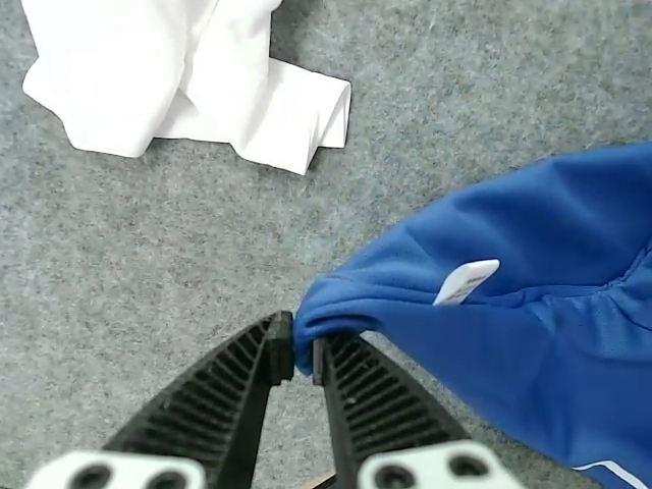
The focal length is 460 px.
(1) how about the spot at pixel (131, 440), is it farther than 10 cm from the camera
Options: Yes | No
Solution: No
